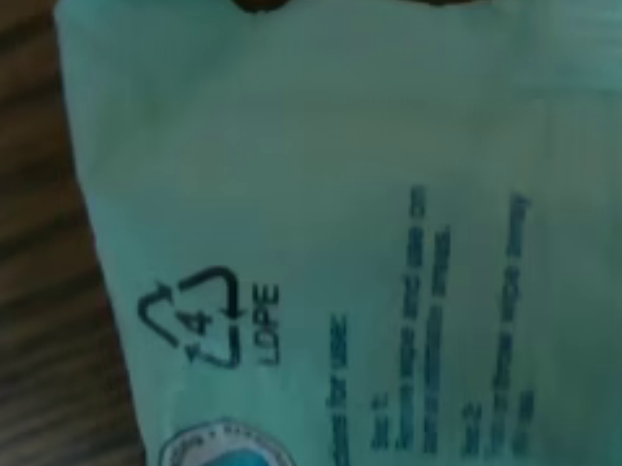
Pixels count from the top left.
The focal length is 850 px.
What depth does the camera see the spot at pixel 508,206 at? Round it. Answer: About 6 cm.
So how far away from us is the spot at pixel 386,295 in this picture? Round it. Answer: About 7 cm.
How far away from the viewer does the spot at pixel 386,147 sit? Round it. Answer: About 7 cm.
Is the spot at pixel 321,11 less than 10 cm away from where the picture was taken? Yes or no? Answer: Yes.
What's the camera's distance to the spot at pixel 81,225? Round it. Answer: About 9 cm.
